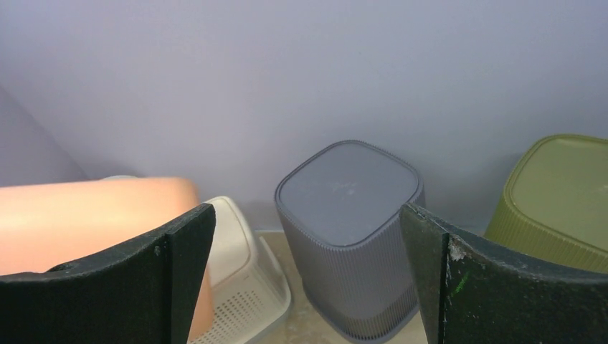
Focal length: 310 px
The surface at (500, 177) — depth? roughly 24.5 inches
Relative to the camera, is the surface at (472, 193) farther off than the surface at (592, 209)? Answer yes or no. yes
Determine whether the surface at (189, 160) is located at a distance greater than 50 inches from the camera. Answer yes or no. no
Estimate the real-world distance between the surface at (297, 131) and the surface at (388, 282). roughly 13.1 inches
By what amount is the surface at (290, 134) deeper than the surface at (388, 282)? roughly 6.4 inches
the surface at (297, 131) further than 11 inches from cam
Answer yes or no. yes
How much distance lies between the surface at (290, 134) and the surface at (592, 209), point to point? roughly 19.0 inches
What's the length of the vector from the surface at (472, 193) to the surface at (500, 177)? roughly 2.5 inches
